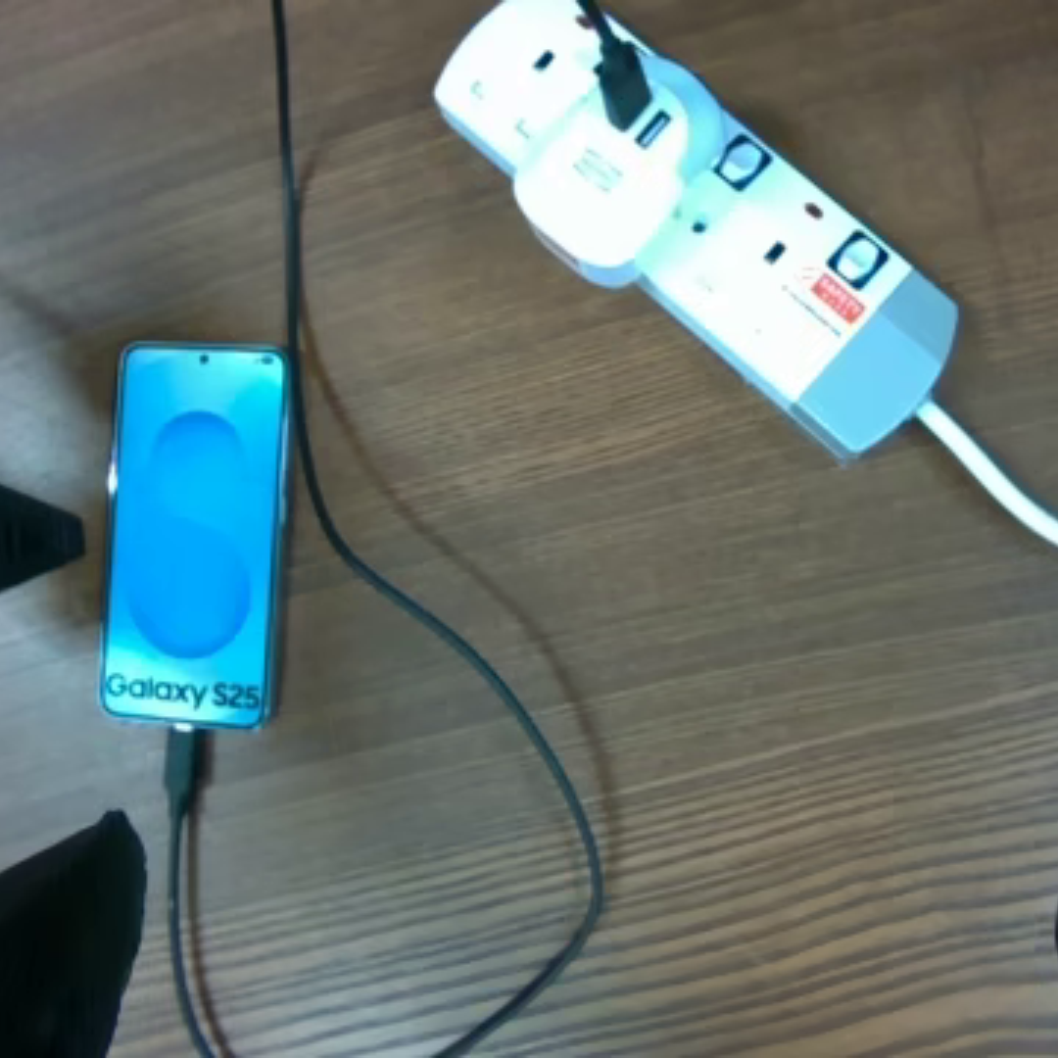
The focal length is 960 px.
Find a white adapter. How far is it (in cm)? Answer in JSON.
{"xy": [665, 204], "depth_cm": 30.5}
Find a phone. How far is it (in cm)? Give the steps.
Pixel: (204, 395)
Edge pixels: (187, 723), (203, 347)
Apparent size = √((203 - 187)² + (723 - 347)²) = 376 px
Actual size ≈ 14.3 cm
Distance from the camera = focal length · actual size / apparent size = 960 · 14.3 / 376 = 36.5 cm
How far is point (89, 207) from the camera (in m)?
0.381
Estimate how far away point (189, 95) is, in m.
0.379
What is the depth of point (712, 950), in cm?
35.0
